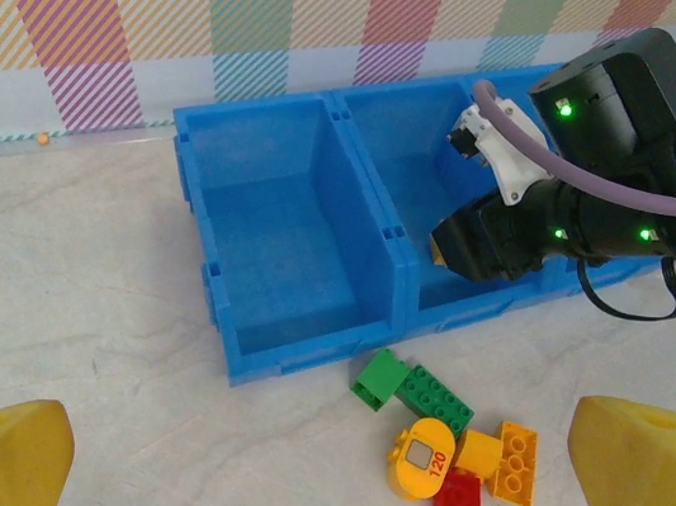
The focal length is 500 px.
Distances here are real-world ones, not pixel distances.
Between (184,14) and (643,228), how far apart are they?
1.467ft

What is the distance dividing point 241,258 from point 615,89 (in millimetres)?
351

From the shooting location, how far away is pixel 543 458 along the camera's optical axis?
45.3cm

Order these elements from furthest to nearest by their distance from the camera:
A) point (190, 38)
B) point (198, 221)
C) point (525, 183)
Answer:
1. point (190, 38)
2. point (198, 221)
3. point (525, 183)

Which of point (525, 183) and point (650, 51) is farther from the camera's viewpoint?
point (525, 183)

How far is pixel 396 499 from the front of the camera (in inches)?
16.34

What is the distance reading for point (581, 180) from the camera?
0.765 feet

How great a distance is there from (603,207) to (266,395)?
301 mm

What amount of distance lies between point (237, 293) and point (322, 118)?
0.190m

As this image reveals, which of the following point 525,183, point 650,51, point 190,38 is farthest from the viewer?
point 190,38

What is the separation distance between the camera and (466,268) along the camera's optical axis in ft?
1.319

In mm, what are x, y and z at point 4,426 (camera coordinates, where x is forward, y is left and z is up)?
(76, 52, -27)

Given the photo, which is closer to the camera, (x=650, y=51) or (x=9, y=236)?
(x=650, y=51)

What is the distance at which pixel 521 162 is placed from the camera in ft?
1.187

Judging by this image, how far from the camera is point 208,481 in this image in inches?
15.65

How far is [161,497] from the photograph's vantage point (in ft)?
1.265

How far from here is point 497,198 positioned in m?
0.369

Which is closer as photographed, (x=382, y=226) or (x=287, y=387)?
(x=382, y=226)

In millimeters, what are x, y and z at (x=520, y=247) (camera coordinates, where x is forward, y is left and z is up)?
(370, -133, 4)

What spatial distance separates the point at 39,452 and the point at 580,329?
0.539 meters

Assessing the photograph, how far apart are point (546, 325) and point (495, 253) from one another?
0.654 feet

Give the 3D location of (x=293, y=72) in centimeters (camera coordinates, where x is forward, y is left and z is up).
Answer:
(59.2, 5.4, 21.7)

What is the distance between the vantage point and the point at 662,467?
7.3cm
